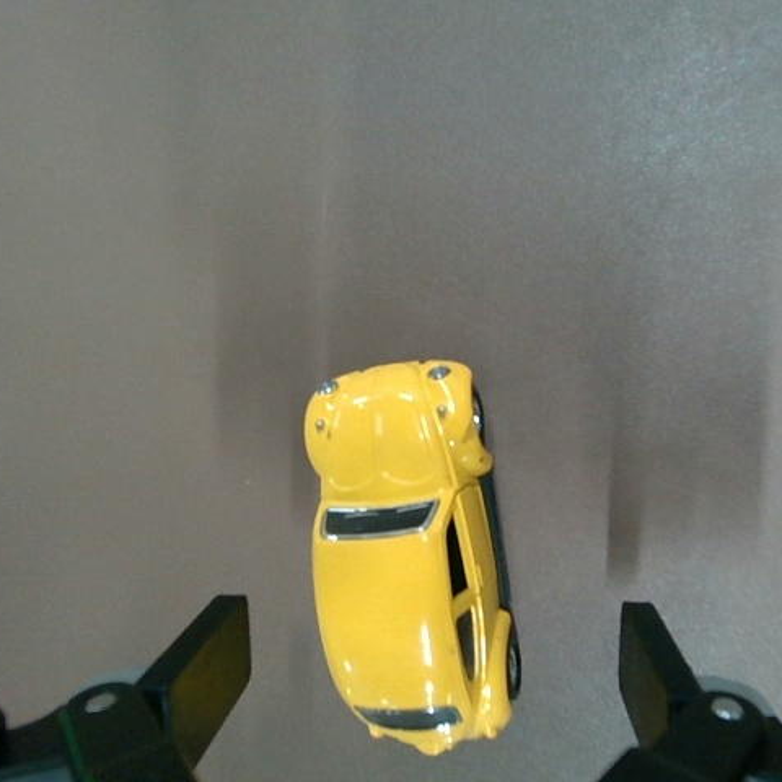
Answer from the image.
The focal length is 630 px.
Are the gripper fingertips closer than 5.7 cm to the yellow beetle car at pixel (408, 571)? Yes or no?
Yes
